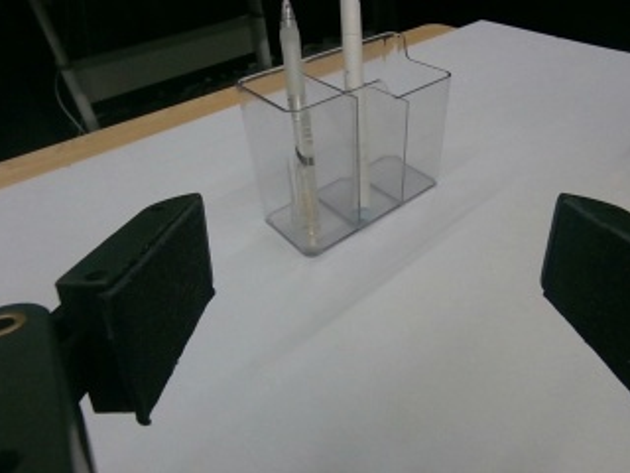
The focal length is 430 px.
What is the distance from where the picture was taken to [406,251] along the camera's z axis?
27.8 centimetres

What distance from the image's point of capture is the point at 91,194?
36.6cm

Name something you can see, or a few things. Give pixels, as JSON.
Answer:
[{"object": "clear holder", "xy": [353, 148]}, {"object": "white pen", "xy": [294, 109]}]

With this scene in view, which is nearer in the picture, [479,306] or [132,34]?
[479,306]

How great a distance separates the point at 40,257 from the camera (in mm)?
310

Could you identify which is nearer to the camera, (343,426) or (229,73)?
(343,426)

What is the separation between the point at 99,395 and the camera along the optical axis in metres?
0.08

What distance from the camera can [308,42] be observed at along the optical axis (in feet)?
8.55

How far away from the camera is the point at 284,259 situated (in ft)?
0.93

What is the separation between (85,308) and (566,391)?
208 millimetres

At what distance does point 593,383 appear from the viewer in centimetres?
19.5

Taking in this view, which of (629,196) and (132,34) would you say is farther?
(132,34)

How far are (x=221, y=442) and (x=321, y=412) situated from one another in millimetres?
47

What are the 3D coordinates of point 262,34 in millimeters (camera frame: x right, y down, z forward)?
(-220, -865, 1848)

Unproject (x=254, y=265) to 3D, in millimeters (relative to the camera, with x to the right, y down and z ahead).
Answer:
(-38, 19, 282)

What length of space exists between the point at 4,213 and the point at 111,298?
0.36 metres

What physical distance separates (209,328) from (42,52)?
5.437 ft

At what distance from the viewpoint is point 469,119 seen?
16.07 inches
